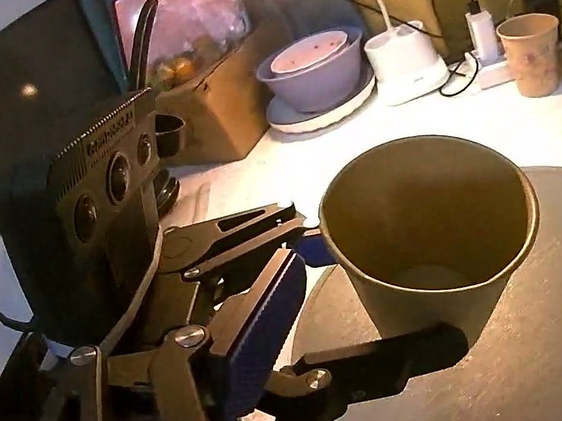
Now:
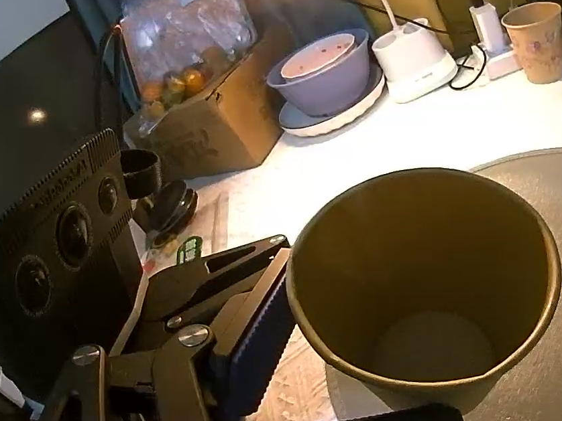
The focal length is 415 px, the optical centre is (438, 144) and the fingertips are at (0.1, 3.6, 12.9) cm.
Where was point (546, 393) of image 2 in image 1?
[509, 419]
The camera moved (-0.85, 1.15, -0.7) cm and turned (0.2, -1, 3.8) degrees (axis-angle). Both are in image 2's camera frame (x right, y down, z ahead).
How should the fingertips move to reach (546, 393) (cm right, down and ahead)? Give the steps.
In image 1: (509, 419)
Lens distortion: too large to triangulate
Depth by eye ~ 20.8 cm
Right of the camera ~ 6.4 cm
Down from the camera ~ 14.8 cm
From the fingertips = (right, down, depth) - fingertips = (6.4, 14.8, 20.8) - (0.1, 3.6, 12.9) = (6.3, 11.2, 7.9) cm
If I closed now, would that point be between the fingertips? no
